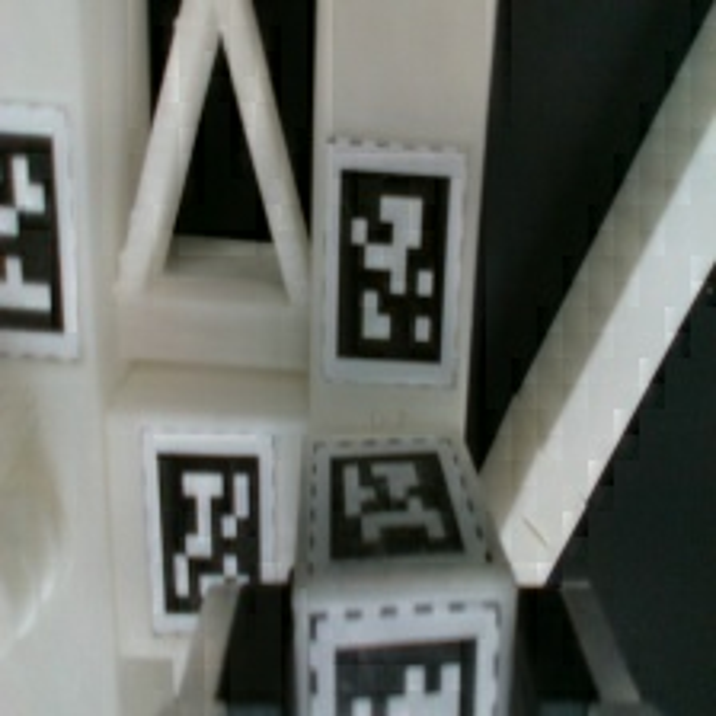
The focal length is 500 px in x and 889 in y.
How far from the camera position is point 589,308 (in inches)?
7.15

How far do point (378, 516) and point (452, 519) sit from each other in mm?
11

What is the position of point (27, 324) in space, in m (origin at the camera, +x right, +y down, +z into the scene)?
(-0.064, -0.003, 0.096)

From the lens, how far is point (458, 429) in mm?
100

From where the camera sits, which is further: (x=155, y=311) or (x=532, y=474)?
(x=532, y=474)

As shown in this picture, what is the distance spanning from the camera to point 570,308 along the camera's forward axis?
0.191m

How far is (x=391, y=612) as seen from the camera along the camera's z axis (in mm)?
65

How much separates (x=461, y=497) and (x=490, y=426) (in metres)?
0.132

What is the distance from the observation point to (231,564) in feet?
0.347

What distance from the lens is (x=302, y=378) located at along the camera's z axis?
0.349 feet

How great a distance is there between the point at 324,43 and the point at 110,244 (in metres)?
0.049

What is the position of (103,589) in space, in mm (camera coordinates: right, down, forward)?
(-54, 28, 105)

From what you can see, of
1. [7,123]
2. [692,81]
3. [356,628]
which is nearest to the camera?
[356,628]

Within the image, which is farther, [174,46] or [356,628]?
[174,46]

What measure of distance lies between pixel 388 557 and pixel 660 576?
0.196 m

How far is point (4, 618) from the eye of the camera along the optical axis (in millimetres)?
88

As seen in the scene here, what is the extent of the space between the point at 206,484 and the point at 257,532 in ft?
0.039

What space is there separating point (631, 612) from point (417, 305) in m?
0.175

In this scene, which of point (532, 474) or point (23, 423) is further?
point (532, 474)

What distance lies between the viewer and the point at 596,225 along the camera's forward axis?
0.191 meters

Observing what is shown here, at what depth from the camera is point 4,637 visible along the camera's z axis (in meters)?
0.089

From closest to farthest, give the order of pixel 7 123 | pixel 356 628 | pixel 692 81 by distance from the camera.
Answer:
pixel 356 628
pixel 7 123
pixel 692 81

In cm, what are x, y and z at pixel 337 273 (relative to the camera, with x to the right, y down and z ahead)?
(-0.5, -0.8, 9.5)
